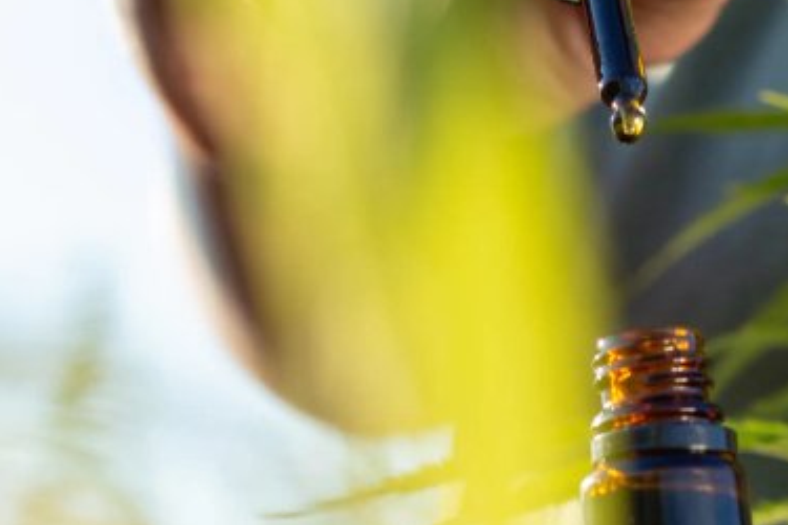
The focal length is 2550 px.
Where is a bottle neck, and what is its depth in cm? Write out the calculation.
Location: (656, 391)
Endpoints: (597, 345), (726, 450)
Size in the image = √((726 − 597)² + (450 − 345)²) = 166 px
True size ≈ 2.2 cm
Distance = focal length × true size / size in the image = 2550 × 2.2 / 166 = 33.8 cm
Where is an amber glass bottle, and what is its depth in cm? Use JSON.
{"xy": [667, 509], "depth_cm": 33.4}
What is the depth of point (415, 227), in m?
0.26
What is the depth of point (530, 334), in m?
0.26
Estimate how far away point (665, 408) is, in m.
0.34
